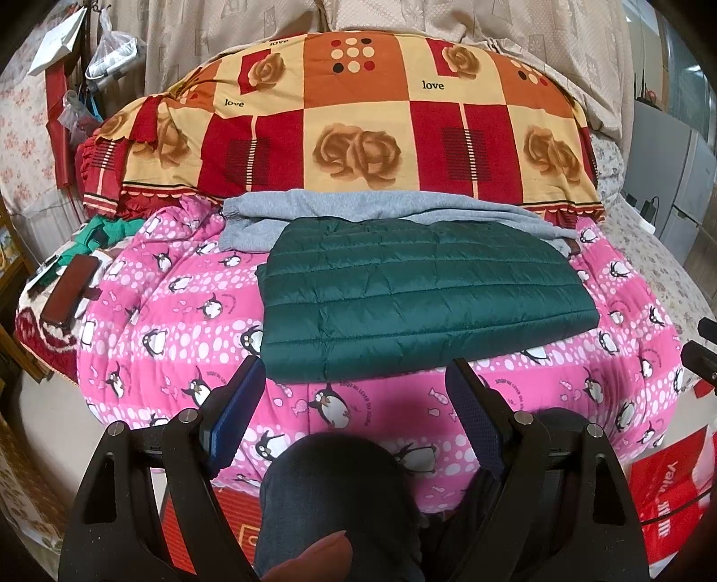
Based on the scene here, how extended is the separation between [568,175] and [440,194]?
386 millimetres

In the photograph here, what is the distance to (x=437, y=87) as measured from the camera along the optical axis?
53.5cm

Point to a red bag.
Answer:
[667, 506]

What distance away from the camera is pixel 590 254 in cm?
47.1

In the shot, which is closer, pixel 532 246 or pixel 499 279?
pixel 499 279

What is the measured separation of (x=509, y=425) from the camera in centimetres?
7.0

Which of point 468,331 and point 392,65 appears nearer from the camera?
point 468,331

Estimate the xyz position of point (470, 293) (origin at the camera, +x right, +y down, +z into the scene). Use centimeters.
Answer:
(12.6, 0.0, 28.5)

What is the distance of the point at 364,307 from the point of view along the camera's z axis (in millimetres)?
285

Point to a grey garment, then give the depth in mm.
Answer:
(358, 207), 568 mm

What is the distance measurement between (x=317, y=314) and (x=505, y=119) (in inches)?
26.98

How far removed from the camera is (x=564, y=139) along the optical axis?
51.2cm

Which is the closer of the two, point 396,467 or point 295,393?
point 396,467

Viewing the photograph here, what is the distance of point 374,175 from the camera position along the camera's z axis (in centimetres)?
60.0

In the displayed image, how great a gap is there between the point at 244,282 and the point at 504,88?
0.80 metres

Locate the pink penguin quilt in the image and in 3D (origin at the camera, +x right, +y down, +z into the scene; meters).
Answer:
(179,323), at (-0.269, 0.045, 0.363)

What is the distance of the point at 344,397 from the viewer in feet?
0.97

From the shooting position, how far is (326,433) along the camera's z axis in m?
0.27

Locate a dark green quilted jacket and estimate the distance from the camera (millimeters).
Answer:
(426, 291), 288 millimeters

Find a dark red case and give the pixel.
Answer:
(67, 291)

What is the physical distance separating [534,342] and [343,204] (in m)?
0.45

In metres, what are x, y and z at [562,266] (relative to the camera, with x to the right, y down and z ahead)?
(0.319, -0.042, 0.338)
